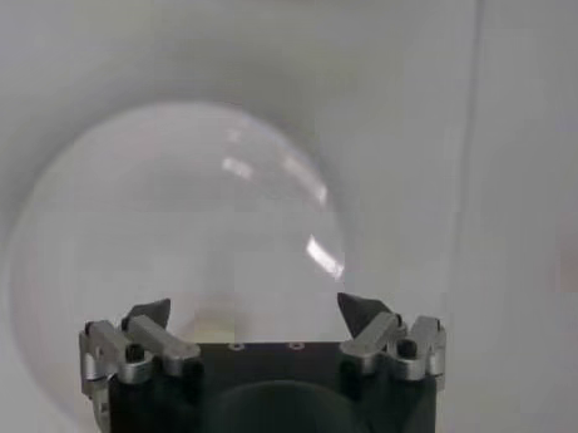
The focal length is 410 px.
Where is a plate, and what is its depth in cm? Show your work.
Pixel: (173, 211)
Edges: (8, 292), (329, 196)
Size in pixels = sqrt((329 - 8)**2 + (292 - 196)**2) = 335 px
Actual size ~ 30.3 cm
Distance from the camera = focal length * actual size / size in pixels = 410 * 30.3 / 335 = 37.1 cm
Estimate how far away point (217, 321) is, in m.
0.41
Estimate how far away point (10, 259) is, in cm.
33.0
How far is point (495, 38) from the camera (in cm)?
49.2
